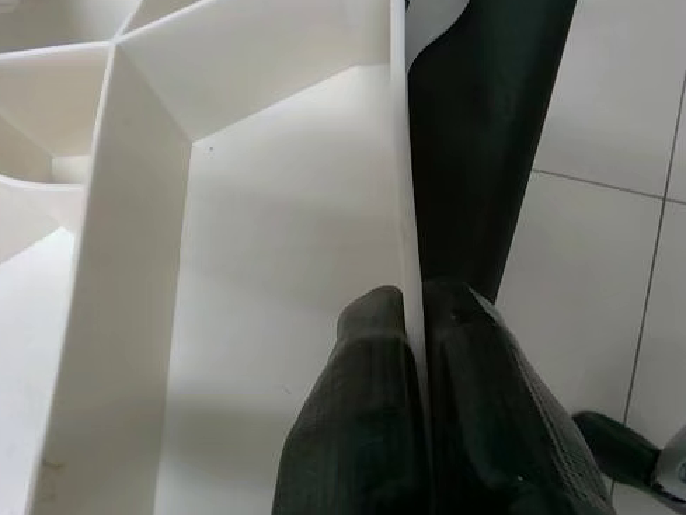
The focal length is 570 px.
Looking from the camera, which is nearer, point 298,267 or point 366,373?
point 366,373

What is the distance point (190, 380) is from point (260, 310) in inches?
0.86

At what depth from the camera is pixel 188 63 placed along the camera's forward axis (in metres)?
0.14

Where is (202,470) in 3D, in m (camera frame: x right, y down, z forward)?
(-0.029, 0.044, 0.120)

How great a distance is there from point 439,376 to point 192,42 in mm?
102

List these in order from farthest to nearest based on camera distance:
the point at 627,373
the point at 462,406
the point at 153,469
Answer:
the point at 627,373, the point at 153,469, the point at 462,406

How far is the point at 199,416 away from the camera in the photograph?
0.13 m

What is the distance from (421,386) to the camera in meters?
0.07

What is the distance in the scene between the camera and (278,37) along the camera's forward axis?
13.7cm

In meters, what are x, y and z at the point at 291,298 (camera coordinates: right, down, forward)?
(-0.012, 0.010, 0.133)

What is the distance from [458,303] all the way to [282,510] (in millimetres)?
34

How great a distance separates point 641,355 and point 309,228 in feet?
2.65

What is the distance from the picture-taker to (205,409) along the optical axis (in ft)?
0.41

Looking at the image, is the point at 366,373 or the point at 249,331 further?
the point at 249,331

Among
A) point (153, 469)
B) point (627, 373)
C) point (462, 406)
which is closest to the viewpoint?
point (462, 406)

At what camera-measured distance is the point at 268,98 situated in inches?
5.98

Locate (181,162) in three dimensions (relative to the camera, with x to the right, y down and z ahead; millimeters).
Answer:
(-42, -25, 151)

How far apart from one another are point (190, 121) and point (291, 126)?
1.04 inches

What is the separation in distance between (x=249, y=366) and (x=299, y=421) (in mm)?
60

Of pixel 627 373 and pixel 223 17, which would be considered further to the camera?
pixel 627 373

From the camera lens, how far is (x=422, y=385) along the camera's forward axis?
0.246ft

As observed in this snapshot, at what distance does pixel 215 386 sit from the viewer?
128 mm

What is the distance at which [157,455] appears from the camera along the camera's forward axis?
0.12 meters
